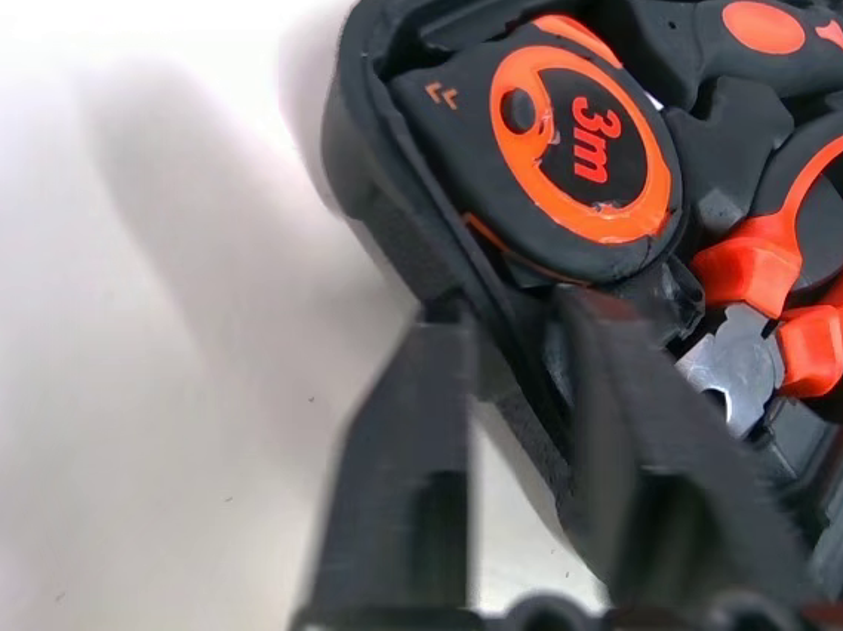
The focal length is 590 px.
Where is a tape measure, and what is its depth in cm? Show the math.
Position in the image: (548, 145)
Edge pixels: (493, 42), (618, 277)
Apparent span = √((618 - 493)² + (277 - 42)²) = 266 px
Real span ≈ 5.0 cm
Distance from the camera = focal length × real span / apparent span = 590 × 5.0 / 266 = 11.1 cm
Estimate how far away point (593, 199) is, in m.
0.11
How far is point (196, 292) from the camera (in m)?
0.10
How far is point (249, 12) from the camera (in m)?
0.12
